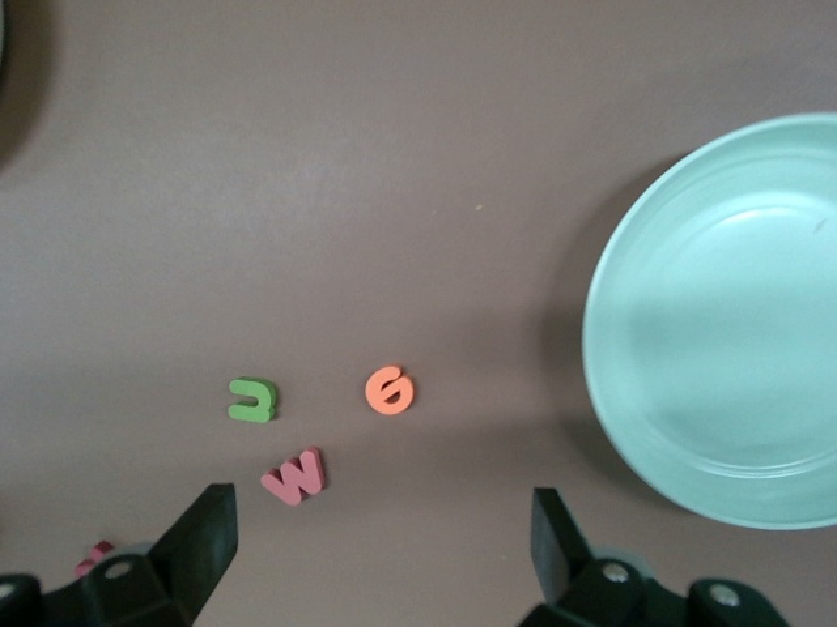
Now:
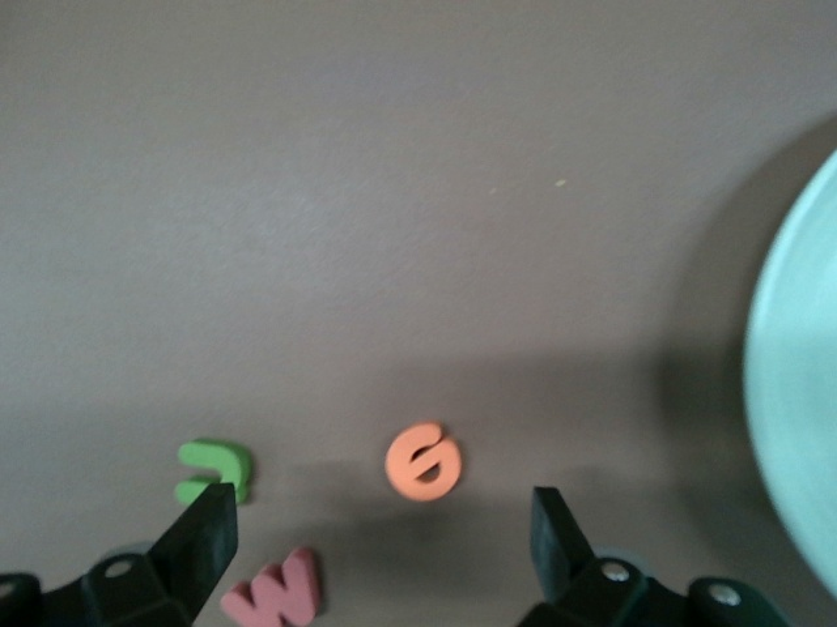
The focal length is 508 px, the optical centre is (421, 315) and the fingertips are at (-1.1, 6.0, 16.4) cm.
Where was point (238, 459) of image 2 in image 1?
[269, 390]
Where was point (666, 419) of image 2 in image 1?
[547, 363]
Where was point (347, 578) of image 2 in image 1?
[341, 465]
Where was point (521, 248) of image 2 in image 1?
[452, 250]
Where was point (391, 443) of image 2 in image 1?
[369, 378]
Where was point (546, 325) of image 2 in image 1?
[469, 301]
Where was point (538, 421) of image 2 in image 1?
[464, 364]
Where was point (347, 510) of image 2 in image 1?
[340, 421]
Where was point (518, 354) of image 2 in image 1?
[451, 320]
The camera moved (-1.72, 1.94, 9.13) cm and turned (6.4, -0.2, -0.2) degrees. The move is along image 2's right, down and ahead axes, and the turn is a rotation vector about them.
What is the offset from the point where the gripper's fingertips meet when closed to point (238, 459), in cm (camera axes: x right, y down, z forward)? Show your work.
Match in image 1: (269, 390)
Lens distortion: small
With the camera's turn undone = (269, 390) rotated by (-6.4, 0.2, 0.2) degrees = (267, 449)
Parallax in x = 267 - 238 = 29 px
Pixels from centre = 267 - 421 = -154 px
Depth = (focal length · move right - pixels from centre · move ahead) / parallax = (508 · (-1.72) - (-154) · 9.13) / 29 = (-873.76 - (-1406.02)) / 29 = 532.26 / 29 = 18.4 cm
Right of the camera = (x - centre x) · depth / focal length = (238 - 421) · 18.4 / 508 = -6.6 cm
Down from the camera = (y - centre y) · depth / focal length = (459 - 315) · 18.4 / 508 = 5.2 cm
From the fingertips = (right, down, depth) - fingertips = (-6.6, 5.2, 18.4) - (-1.1, 6.0, 16.4) = (-5.5, -0.8, 2.0) cm
Between the fingers? no
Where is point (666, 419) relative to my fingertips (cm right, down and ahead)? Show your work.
Match in image 1: (547, 363)
Lens distortion: small
With the camera's turn undone = (547, 363) rotated by (-6.4, 0.2, 0.2) degrees = (551, 422)
Parallax in x = 551 - 666 = -115 px
Pixels from centre = 551 - 421 = 130 px
Depth = (focal length · move right - pixels from centre · move ahead) / parallax = (508 · (-1.72) - 130 · 9.13) / (-115) = (-873.76 - 1186.9) / (-115) = -2060.66 / (-115) = 17.9 cm
Right of the camera = (x - centre x) · depth / focal length = (666 - 421) · 17.9 / 508 = 8.6 cm
Down from the camera = (y - centre y) · depth / focal length = (419 - 315) · 17.9 / 508 = 3.7 cm
From the fingertips = (right, down, depth) - fingertips = (8.6, 3.7, 17.9) - (-1.1, 6.0, 16.4) = (9.7, -2.3, 1.5) cm
Between the fingers? no
